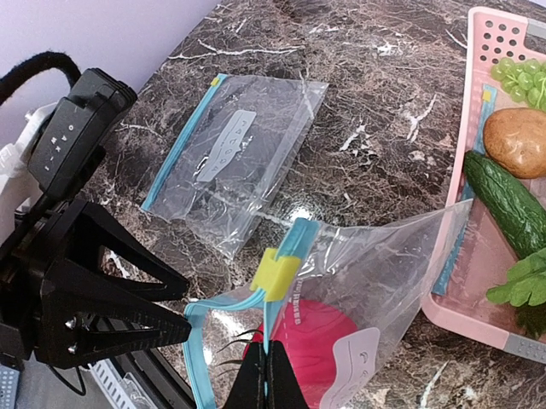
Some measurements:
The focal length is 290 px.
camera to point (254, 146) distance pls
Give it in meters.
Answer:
I'd estimate 0.334 meters.
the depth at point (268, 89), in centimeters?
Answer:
Roughly 36.1 centimeters from the viewpoint.
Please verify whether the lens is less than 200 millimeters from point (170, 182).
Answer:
no
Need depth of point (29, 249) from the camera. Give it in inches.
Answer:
4.0 inches.
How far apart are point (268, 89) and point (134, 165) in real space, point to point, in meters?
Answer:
Estimated: 0.233 meters.
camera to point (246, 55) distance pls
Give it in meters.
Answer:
About 0.407 meters.
